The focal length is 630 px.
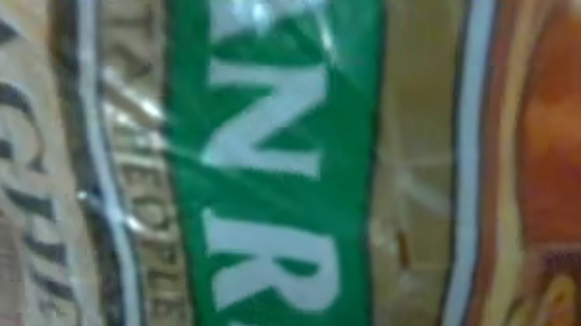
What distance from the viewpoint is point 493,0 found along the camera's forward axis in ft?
0.16

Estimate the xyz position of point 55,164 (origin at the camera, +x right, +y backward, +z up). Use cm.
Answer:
(-2.2, -6.1, 0.0)

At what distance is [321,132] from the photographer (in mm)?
53

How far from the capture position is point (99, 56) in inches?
2.22

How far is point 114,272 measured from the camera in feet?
0.20

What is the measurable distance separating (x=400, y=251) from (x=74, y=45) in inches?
1.32

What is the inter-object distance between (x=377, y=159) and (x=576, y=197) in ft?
0.06

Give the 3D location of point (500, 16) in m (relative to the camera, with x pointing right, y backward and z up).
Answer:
(0.017, -0.049, 0.011)

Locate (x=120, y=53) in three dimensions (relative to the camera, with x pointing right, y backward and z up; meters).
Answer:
(-0.014, -0.056, 0.009)

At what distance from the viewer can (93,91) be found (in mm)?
57

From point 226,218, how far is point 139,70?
1.5cm

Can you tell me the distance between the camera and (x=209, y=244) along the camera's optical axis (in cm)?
5.7

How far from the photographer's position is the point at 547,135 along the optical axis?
0.169 ft

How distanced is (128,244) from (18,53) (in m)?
0.02

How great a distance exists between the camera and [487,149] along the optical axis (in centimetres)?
5.2

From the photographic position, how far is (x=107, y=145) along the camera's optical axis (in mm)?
58
